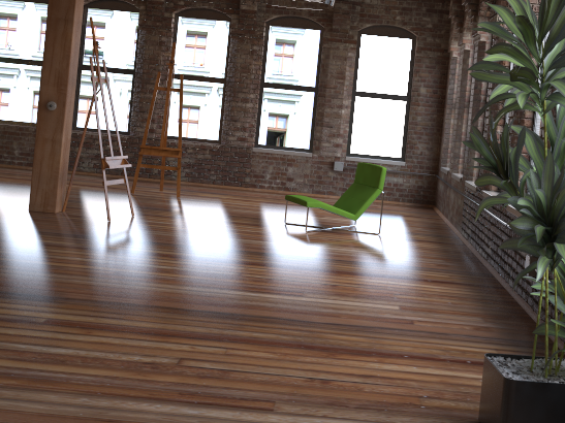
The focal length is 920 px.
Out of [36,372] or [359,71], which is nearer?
[36,372]

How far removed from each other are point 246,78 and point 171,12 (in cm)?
157

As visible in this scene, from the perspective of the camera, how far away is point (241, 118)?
1460 cm

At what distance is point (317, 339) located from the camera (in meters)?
5.51

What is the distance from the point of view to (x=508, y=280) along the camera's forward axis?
305 inches

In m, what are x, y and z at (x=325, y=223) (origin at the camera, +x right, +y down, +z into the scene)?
(0.53, 0.14, 11.24)

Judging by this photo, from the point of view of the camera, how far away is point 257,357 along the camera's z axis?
5033mm

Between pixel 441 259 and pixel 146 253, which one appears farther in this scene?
pixel 441 259

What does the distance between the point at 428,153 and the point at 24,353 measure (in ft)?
34.3

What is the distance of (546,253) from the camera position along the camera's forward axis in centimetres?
377

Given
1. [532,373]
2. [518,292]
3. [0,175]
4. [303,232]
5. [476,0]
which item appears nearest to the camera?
[532,373]

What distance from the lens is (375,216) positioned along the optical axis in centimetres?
1255

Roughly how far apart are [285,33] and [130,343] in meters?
10.2

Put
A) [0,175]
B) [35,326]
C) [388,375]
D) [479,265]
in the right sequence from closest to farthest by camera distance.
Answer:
[388,375]
[35,326]
[479,265]
[0,175]

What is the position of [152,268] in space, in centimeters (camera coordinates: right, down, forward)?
(-101, 44, 733)

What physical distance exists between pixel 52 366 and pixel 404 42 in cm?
1090

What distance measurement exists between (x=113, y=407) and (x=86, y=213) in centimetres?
641

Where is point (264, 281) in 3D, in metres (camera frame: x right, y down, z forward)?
(-0.13, 0.53, 7.20)

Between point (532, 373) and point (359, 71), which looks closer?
point (532, 373)

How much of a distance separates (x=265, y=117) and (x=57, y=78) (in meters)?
5.32

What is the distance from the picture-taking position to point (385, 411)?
14.1 ft

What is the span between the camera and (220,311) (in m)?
6.06

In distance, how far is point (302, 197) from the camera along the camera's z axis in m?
10.5
